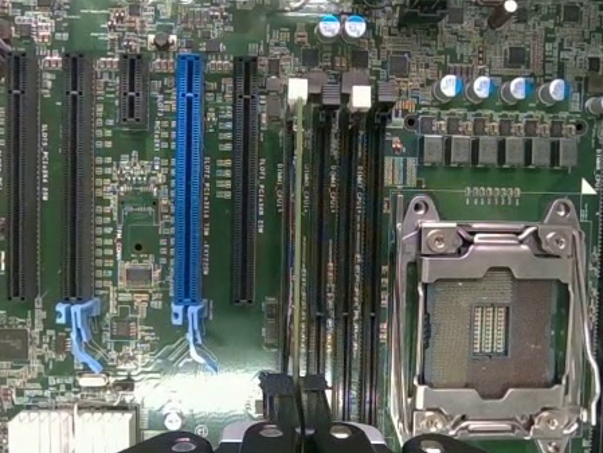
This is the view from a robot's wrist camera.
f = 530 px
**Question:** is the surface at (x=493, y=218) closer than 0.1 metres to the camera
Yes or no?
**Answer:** No

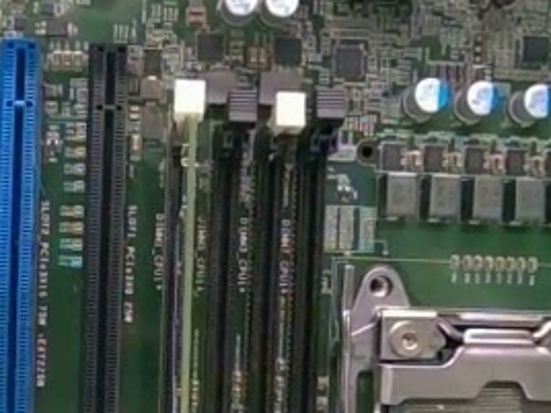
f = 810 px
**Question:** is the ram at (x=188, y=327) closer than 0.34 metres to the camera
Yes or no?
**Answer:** Yes

